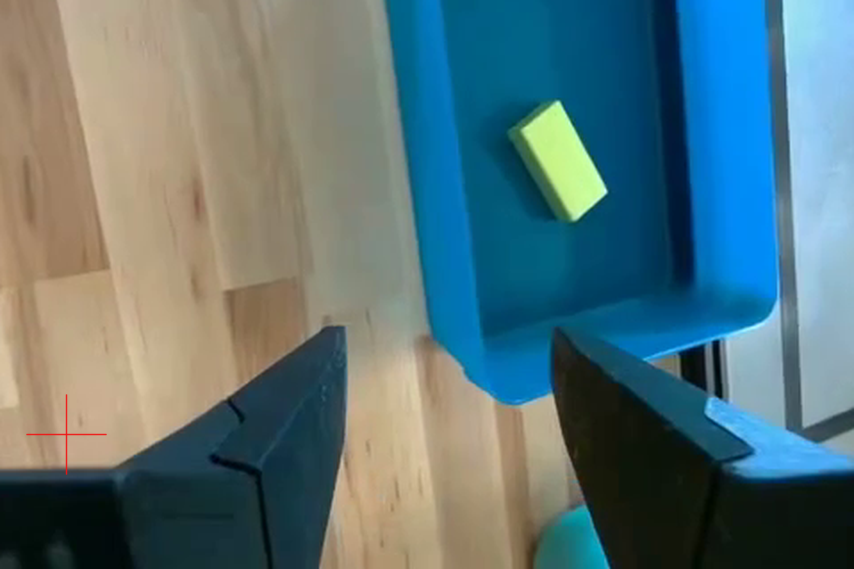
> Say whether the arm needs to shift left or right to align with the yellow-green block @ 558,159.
Easy: right.
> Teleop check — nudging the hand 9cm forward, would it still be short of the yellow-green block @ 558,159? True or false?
true
